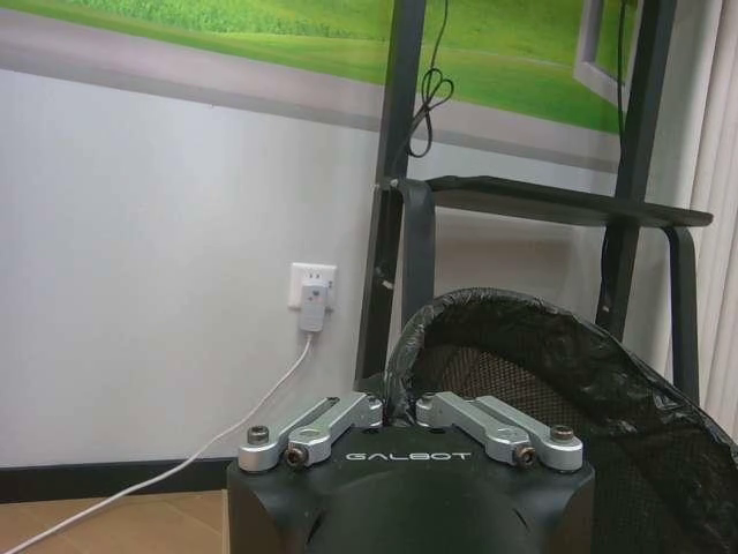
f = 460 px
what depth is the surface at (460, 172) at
Depth: 912 mm.

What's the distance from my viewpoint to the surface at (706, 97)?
Roughly 895 mm.

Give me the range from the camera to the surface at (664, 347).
935 mm, roughly.

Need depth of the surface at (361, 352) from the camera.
Around 760 mm.

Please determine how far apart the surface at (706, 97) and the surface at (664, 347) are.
Best guess: 509 mm.

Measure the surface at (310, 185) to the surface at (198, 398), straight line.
~437 mm

